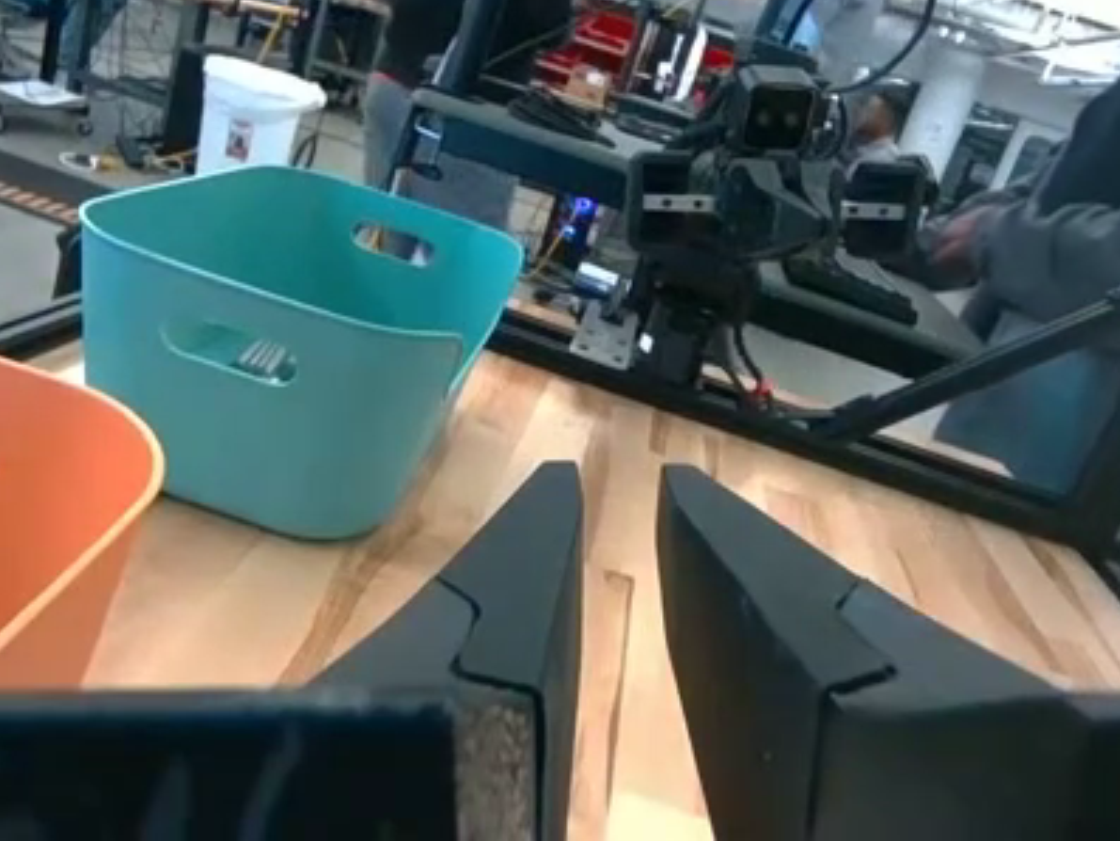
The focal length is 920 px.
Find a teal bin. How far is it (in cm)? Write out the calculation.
Pixel: (283, 342)
Endpoints: (83, 279), (447, 400)
Size in the image = √((447 - 83)² + (400 - 279)²) = 384 px
Real size ≈ 16.4 cm
Depth = focal length · real size / size in the image = 920 · 16.4 / 384 = 39.3 cm
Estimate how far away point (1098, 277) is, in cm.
78.2
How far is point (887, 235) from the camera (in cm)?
59.0
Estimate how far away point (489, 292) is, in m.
0.603
